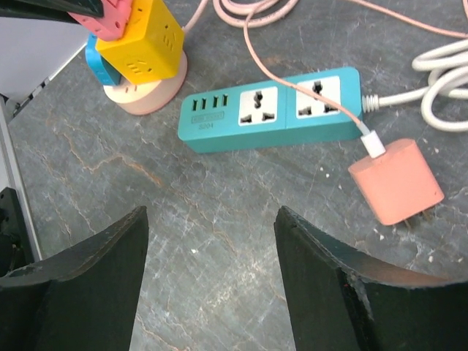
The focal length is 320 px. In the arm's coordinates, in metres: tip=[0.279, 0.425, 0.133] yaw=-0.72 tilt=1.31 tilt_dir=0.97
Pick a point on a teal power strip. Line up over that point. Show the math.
Teal power strip: at (272, 108)
Where the gripper would land: (275, 251)
Offset right in the picture: about 0.014 m
Offset up in the picture: about 0.111 m
Picture right, in the arm's axes = (cos(yaw), sin(yaw)) = (cos(-0.72), sin(-0.72)) = (0.752, -0.659)
Picture up, in the arm's axes = (-sin(yaw), cos(yaw)) = (0.659, 0.752)
Move = offset right * picture right + offset up * picture up = 0.014 * (0.752, -0.659) + 0.111 * (0.659, 0.752) = (0.084, 0.074) m
New position = tip + move = (0.279, 0.425) + (0.084, 0.074) = (0.363, 0.499) m
Length of the move = sqrt(0.084^2 + 0.074^2) = 0.112 m
Lined up before the move (within 0.02 m)? 0.112 >= 0.02, so no
